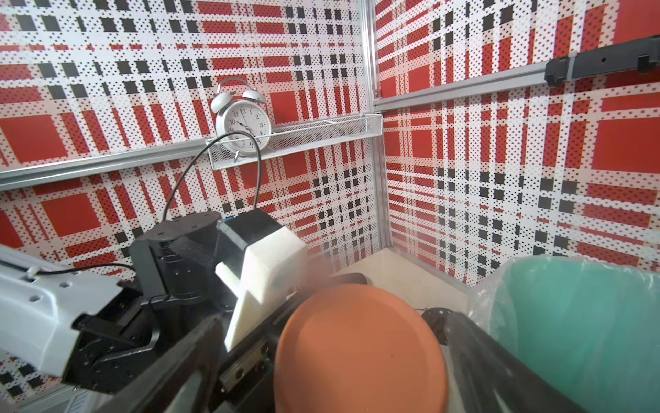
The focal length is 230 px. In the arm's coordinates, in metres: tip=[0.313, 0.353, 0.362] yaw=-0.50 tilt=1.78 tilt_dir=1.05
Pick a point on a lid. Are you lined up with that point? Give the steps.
Lid: at (361, 350)
Going straight down, the gripper lands at: (341, 390)
Gap right in the picture ≈ 0.011 m
Gap up in the picture ≈ 0.017 m
Picture right, in the arm's axes = (cos(yaw), sin(yaw)) = (cos(-0.50), sin(-0.50)) = (0.878, -0.479)
Picture up, in the arm's axes = (-sin(yaw), cos(yaw)) = (0.479, 0.878)
Move = gap right * picture right + gap up * picture up = 0.011 * (0.878, -0.479) + 0.017 * (0.479, 0.878) = (0.018, 0.010) m
Target = tip + move = (0.313, 0.353) + (0.018, 0.010) = (0.331, 0.363) m
Length of the move = sqrt(0.018^2 + 0.010^2) = 0.021 m
Lined up (within 0.02 m)? 0.021 >= 0.02, so no
